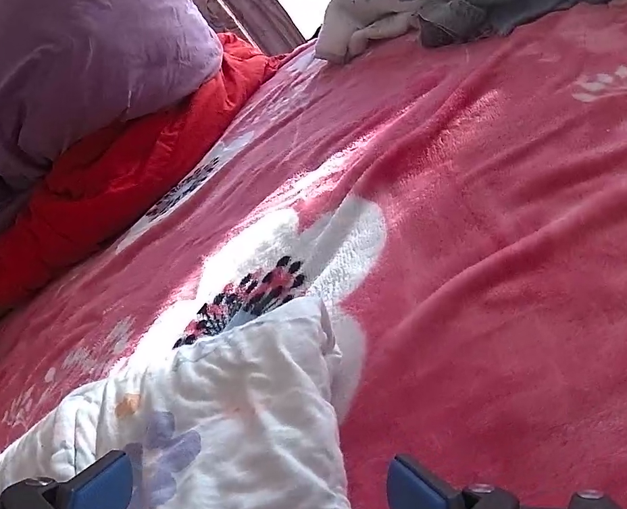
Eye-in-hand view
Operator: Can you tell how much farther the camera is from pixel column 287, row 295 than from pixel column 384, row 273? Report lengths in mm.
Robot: 42
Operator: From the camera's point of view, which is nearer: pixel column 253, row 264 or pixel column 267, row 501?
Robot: pixel column 267, row 501
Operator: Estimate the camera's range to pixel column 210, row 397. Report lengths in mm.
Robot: 196
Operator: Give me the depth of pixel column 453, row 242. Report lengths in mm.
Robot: 257
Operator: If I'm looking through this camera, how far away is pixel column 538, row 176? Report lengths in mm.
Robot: 255
